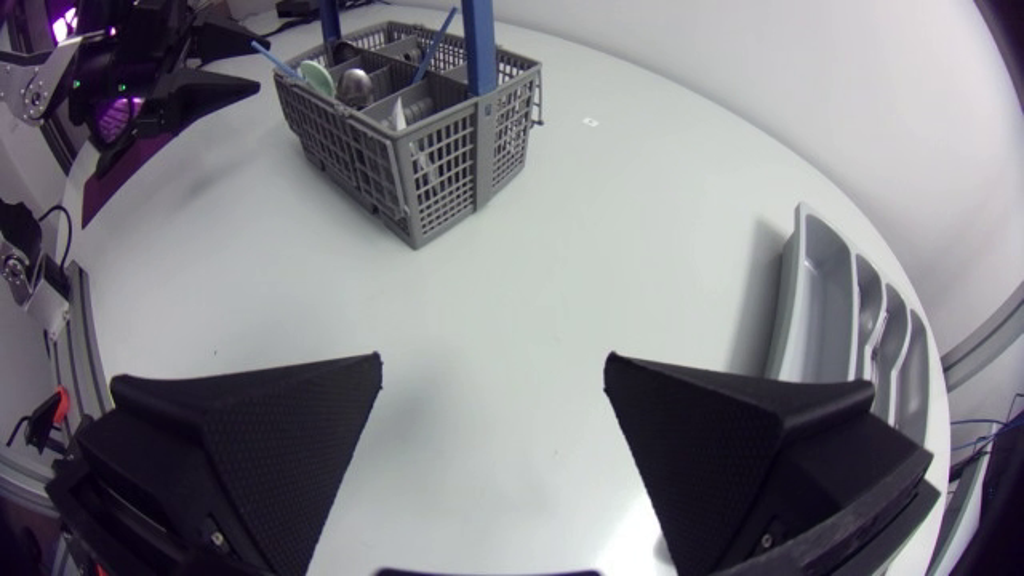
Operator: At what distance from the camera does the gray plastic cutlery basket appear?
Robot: 225 millimeters
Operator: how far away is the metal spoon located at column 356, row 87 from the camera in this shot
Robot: 216 millimeters
